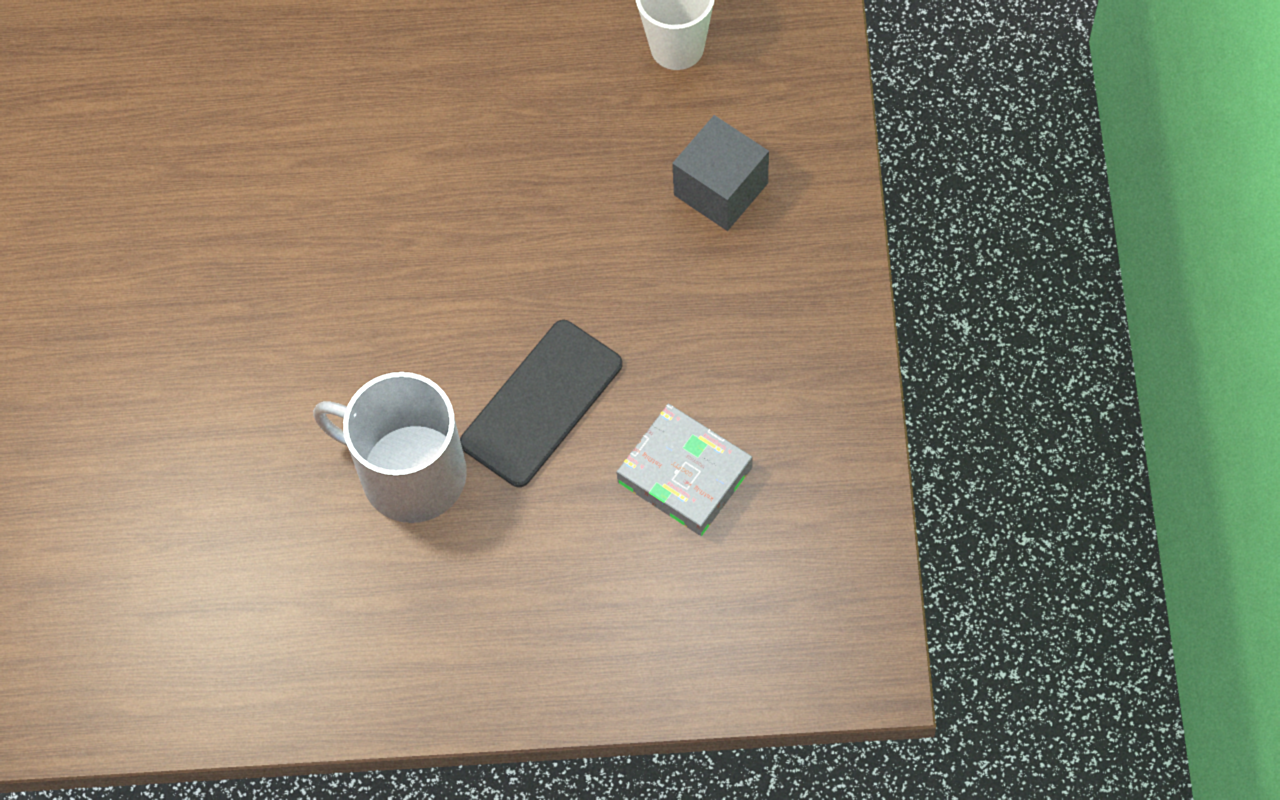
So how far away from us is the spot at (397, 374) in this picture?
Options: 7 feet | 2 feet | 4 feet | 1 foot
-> 7 feet
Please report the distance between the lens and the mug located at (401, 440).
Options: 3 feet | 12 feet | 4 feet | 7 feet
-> 7 feet
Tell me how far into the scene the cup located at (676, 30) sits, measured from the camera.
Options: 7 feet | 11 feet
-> 7 feet
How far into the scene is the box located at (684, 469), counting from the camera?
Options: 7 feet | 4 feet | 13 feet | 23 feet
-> 7 feet
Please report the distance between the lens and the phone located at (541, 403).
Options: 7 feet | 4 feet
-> 7 feet
